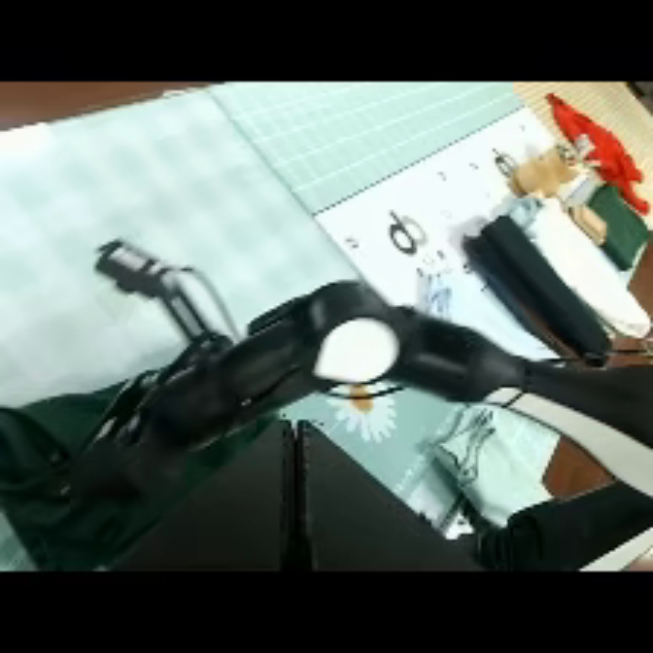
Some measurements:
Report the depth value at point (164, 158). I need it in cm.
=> The camera sees point (164, 158) at a depth of 92.5 centimeters.
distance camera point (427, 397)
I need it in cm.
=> The camera is separated from point (427, 397) by 100.8 centimeters.
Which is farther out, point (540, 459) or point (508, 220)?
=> Comparing point (508, 220) and point (540, 459), the more distant object is point (508, 220).
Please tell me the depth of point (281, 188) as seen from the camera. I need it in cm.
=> The photo places point (281, 188) at a depth of 105.1 centimeters.
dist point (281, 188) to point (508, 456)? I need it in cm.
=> The straight-line distance between point (281, 188) and point (508, 456) is 51.5 centimeters.
